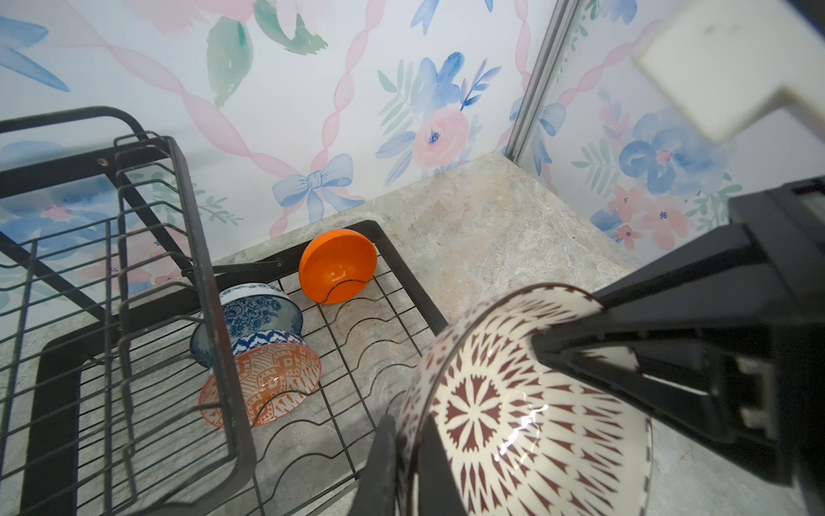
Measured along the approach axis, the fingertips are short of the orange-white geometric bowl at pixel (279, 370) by 8.0in.
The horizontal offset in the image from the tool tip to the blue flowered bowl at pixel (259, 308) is 7.4in left.
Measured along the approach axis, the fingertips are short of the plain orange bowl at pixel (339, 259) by 12.4in.
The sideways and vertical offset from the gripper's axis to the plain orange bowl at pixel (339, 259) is 3.6in left and 3.7in down.
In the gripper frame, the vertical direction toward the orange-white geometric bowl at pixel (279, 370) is down.
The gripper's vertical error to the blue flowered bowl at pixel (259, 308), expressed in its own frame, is 5.2in down.
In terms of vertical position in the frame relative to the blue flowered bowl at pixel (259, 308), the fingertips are further down.
